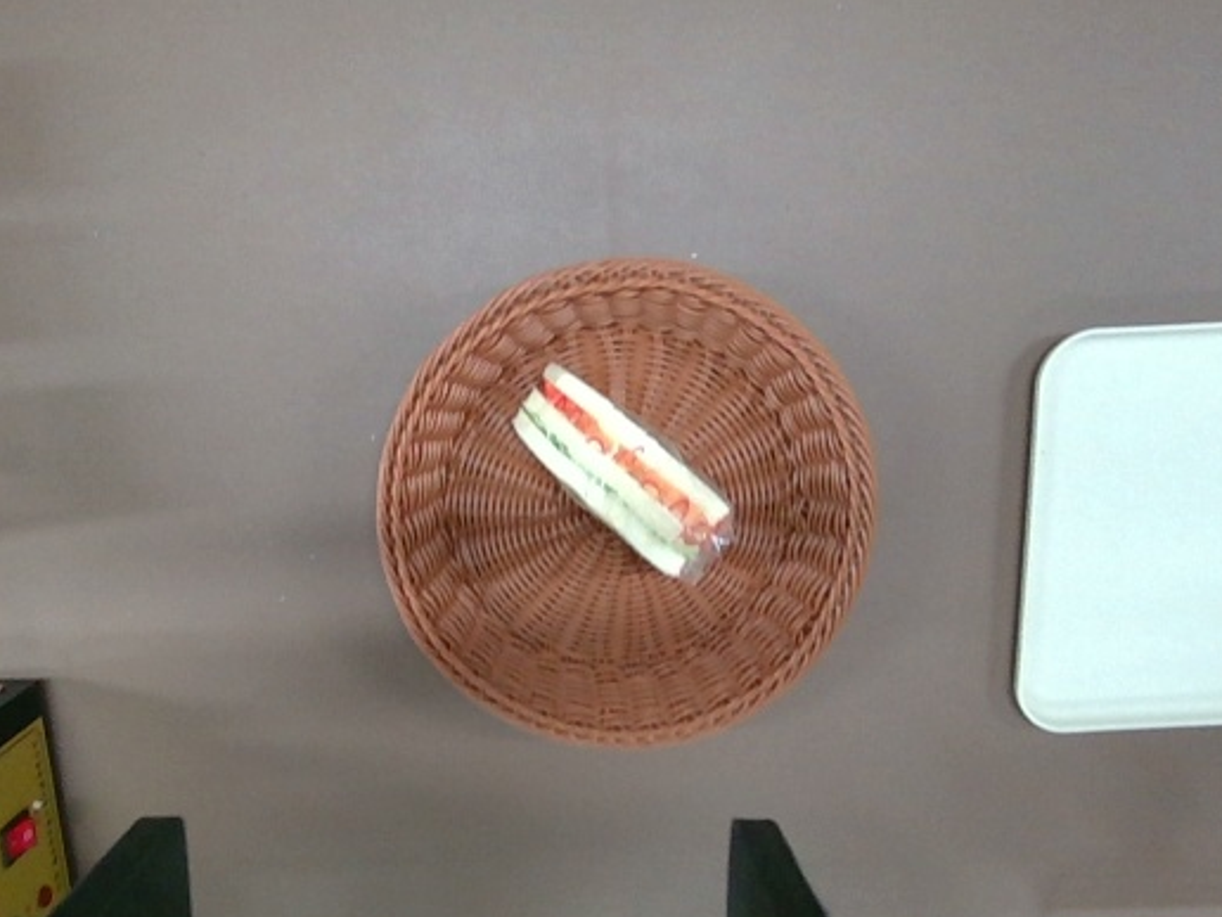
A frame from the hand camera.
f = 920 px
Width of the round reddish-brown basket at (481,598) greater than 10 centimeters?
yes
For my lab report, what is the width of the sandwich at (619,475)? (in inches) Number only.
2.1
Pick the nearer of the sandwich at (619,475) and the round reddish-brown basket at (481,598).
sandwich
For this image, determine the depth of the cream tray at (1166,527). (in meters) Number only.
0.594
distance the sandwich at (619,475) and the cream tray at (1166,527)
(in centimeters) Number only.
37.9
